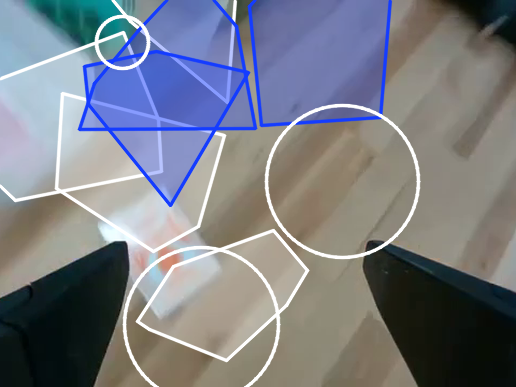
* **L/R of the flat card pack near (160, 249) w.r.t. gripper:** left
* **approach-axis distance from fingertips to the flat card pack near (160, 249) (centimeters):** 16
